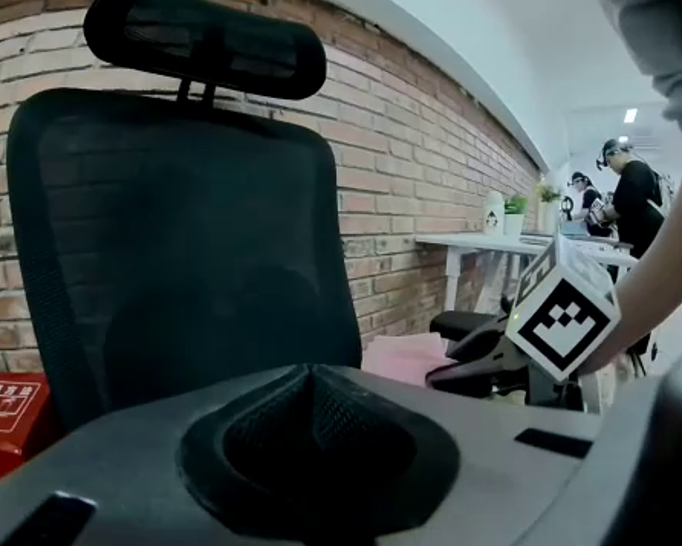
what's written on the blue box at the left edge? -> The box at the left edge is red, not blue, and its white print is too unclear to read.
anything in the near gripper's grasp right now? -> nothing visible
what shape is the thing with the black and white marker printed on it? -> It's a cube-like block with flat faces.
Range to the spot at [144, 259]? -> 22.3 cm
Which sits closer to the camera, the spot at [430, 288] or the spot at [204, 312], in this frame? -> The spot at [204, 312]
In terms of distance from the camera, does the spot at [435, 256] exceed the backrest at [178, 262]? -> Yes
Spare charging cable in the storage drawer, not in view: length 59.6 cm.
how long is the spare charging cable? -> The spare charging cable is 59.6 cm long.
